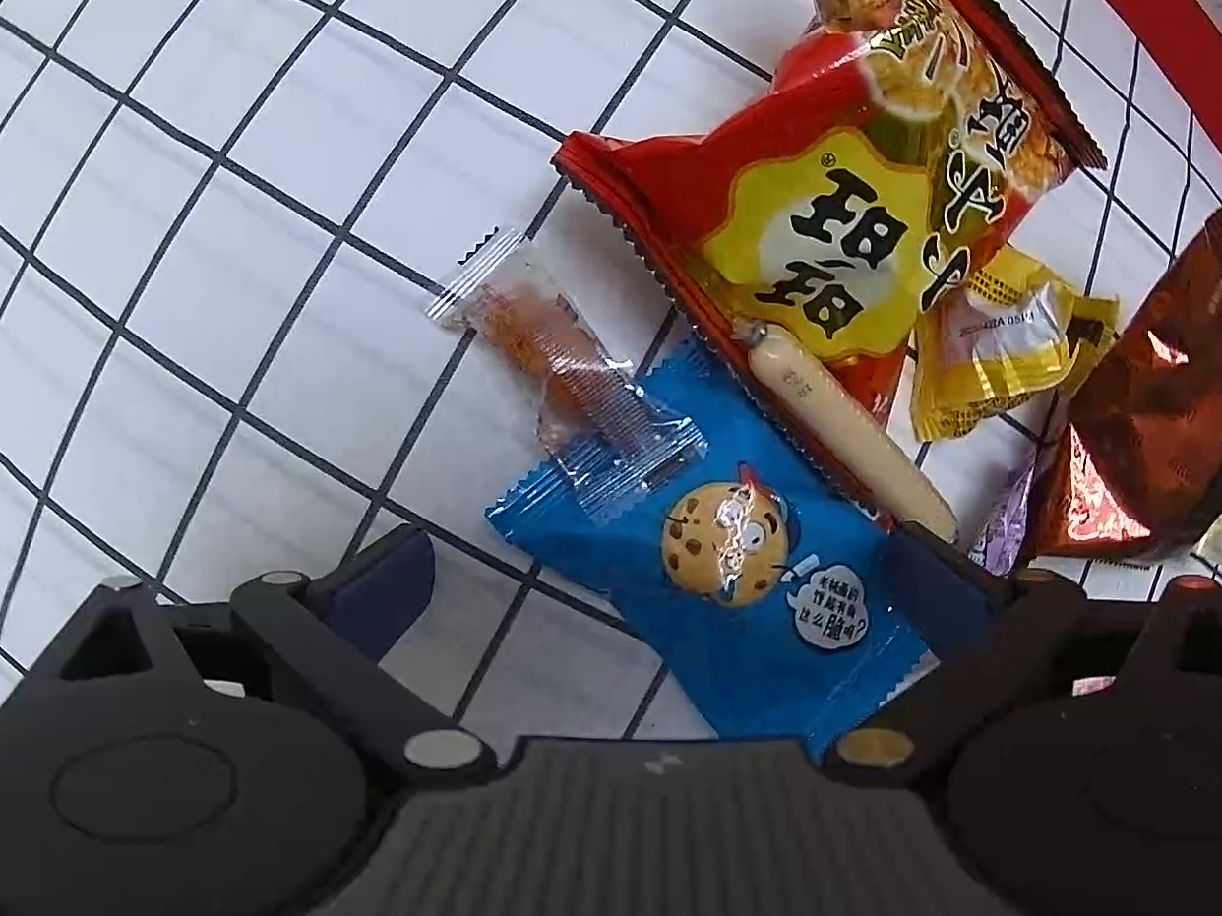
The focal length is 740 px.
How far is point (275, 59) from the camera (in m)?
0.156
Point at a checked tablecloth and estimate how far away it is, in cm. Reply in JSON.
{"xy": [207, 115], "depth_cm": 15.0}
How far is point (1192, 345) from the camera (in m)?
0.147
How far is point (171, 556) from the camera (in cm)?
13.8
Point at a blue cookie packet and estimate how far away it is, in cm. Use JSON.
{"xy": [728, 587], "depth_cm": 14.3}
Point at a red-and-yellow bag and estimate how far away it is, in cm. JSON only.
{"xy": [797, 253], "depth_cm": 14.4}
